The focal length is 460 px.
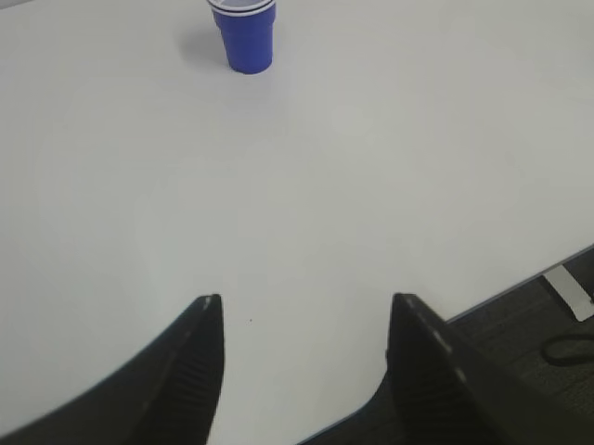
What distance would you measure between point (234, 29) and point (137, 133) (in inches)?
3.79

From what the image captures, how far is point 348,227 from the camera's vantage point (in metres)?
0.27

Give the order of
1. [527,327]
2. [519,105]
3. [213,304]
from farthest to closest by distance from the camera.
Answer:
[527,327], [519,105], [213,304]

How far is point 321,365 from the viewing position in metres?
0.23

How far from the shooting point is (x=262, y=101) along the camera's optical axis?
0.33m

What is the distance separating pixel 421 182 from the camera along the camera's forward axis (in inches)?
11.35

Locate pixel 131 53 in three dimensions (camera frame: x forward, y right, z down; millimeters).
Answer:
(357, -128, -119)

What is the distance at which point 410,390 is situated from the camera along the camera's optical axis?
0.10m

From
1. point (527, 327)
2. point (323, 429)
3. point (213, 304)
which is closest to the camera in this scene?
point (213, 304)

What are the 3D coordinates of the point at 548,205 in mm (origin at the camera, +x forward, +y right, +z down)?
(276, 151, -1)

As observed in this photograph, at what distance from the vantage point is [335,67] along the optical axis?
0.34 meters

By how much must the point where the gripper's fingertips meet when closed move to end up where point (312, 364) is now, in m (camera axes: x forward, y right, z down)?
(0.114, 0.006, 0.049)

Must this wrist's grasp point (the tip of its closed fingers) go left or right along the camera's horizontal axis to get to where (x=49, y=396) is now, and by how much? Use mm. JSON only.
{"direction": "left", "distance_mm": 125}

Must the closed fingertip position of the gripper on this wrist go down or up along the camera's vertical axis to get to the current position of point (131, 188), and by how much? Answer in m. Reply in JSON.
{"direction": "up", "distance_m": 0.044}

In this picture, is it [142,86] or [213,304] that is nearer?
[213,304]

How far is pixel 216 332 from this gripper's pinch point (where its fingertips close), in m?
0.03

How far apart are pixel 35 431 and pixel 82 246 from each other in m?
0.23

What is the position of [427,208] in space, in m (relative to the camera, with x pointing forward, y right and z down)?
(0.279, 0.080, 0.001)

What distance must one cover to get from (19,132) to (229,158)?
5.81 inches

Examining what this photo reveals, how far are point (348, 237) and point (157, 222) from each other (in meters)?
0.12

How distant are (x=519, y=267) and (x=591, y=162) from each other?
9.4cm

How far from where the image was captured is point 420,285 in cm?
25.4

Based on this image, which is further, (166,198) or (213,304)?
(166,198)

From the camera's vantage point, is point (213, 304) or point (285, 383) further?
point (285, 383)

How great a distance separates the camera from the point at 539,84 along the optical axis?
32.7 cm

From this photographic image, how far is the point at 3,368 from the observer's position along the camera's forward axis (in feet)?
0.77

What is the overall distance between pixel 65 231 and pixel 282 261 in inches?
5.22
